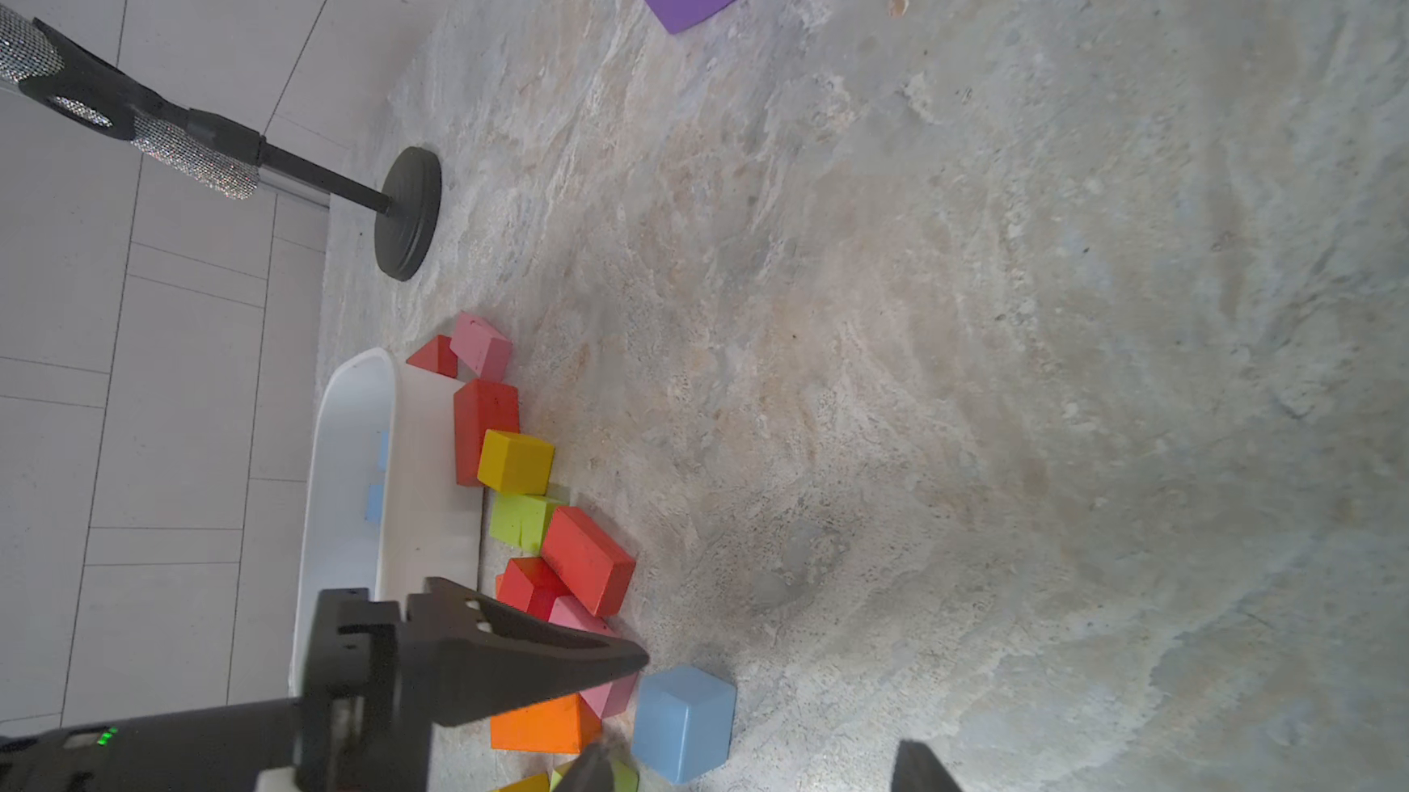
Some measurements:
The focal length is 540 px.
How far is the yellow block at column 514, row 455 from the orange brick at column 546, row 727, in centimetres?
14.2 centimetres.
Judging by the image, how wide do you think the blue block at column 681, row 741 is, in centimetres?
4.0 centimetres.
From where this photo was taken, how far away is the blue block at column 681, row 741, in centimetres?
21.5 centimetres.
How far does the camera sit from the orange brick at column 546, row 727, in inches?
11.5 inches.
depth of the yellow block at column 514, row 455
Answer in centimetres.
32.0 centimetres.
